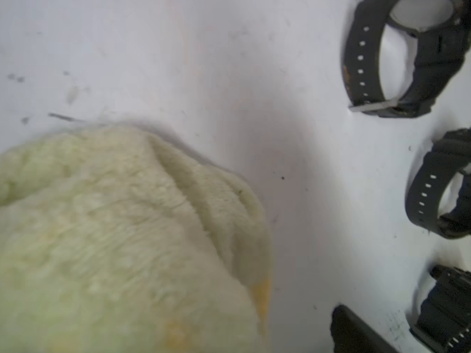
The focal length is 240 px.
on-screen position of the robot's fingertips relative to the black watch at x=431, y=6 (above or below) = Below.
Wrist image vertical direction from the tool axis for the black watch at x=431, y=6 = Up.
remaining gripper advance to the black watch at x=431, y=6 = 10.0 centimetres.
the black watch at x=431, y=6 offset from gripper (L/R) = Right by 12.1 centimetres.
